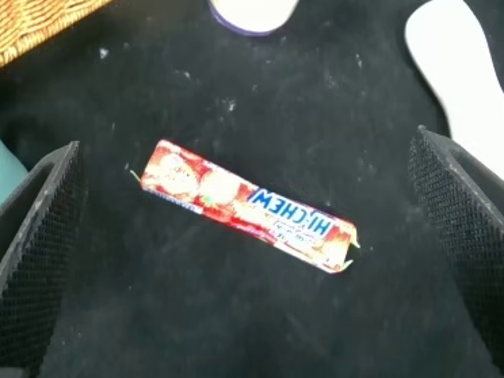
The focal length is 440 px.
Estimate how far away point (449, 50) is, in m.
0.294
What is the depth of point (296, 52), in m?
0.304
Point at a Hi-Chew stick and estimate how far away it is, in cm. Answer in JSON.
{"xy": [248, 205], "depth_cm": 24.8}
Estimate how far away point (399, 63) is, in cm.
31.3
